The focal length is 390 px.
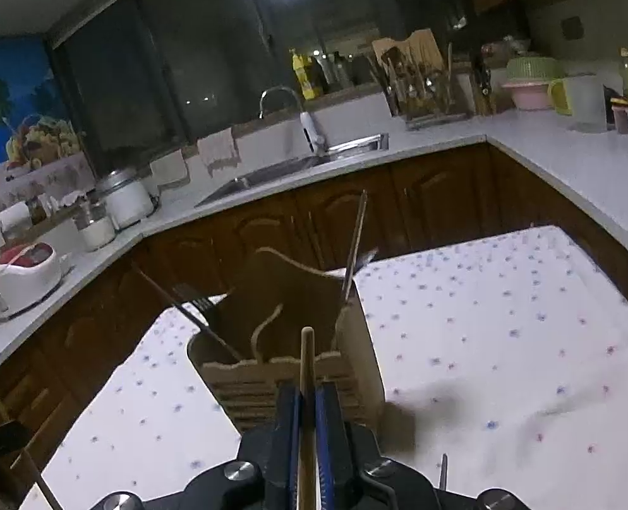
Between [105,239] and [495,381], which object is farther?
[105,239]

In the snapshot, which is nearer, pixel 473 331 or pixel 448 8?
pixel 473 331

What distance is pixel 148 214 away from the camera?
192.4cm

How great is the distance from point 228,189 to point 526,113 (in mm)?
1325

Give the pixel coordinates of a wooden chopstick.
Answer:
(307, 428)

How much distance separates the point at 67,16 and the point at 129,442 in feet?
8.802

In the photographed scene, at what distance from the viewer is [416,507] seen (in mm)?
57

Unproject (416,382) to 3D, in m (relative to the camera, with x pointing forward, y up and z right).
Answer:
(0.382, -0.132, 0.109)

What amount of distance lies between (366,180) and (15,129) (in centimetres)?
193.9

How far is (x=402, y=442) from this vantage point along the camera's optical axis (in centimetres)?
31.7

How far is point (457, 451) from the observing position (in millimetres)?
286

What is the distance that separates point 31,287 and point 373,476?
4.623ft

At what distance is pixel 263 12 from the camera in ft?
5.780

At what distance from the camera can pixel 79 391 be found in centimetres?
107.5

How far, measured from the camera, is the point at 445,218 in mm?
1330

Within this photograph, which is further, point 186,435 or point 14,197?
point 14,197

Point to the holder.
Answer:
[294, 359]

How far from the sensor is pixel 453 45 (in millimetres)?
1602

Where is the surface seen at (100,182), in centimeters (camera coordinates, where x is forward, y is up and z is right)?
(177.1, 39.7, -109.4)
